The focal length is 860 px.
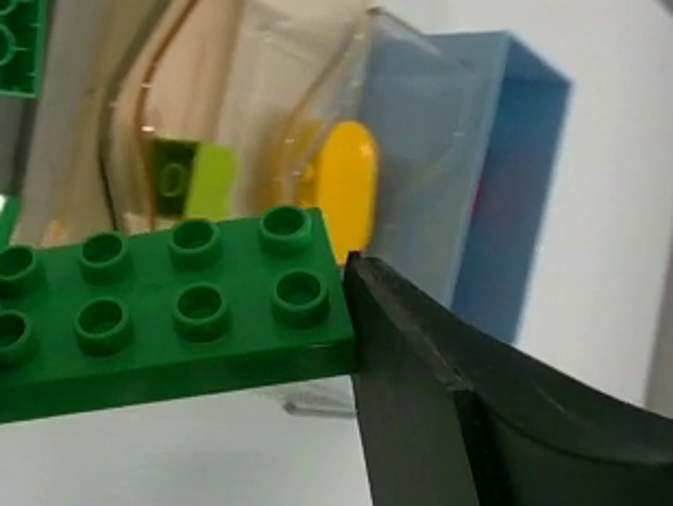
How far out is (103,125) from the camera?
0.271m

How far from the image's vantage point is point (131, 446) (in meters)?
0.349

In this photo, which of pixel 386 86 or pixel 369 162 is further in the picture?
pixel 386 86

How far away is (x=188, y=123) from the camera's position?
0.347m

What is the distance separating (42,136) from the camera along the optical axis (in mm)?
295

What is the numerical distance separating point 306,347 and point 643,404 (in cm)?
76.3

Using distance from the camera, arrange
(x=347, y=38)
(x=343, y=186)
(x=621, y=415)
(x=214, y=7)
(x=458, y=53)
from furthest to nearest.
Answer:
(x=458, y=53) → (x=343, y=186) → (x=214, y=7) → (x=347, y=38) → (x=621, y=415)

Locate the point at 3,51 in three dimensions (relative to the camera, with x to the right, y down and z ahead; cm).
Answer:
(-10.5, -6.4, 25.5)

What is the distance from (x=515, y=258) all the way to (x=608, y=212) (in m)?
0.267

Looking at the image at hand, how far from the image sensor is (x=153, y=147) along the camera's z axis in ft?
1.086

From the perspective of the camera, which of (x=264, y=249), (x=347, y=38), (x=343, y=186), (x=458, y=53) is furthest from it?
(x=458, y=53)

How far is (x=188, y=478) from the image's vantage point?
1.235ft

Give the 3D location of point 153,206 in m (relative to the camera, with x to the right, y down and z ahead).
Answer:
(-0.072, -0.018, 0.328)

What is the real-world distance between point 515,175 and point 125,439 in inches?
9.34

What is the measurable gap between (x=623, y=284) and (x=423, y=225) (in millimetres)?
379

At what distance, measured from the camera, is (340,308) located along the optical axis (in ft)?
0.465

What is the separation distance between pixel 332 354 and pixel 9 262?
59 millimetres

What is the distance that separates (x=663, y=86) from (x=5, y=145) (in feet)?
1.994

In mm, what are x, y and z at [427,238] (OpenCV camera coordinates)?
(40, -7, 394)

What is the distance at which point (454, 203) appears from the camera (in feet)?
1.281

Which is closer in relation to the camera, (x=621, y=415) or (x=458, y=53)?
(x=621, y=415)

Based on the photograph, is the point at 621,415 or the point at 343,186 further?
the point at 343,186

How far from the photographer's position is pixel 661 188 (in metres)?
0.765
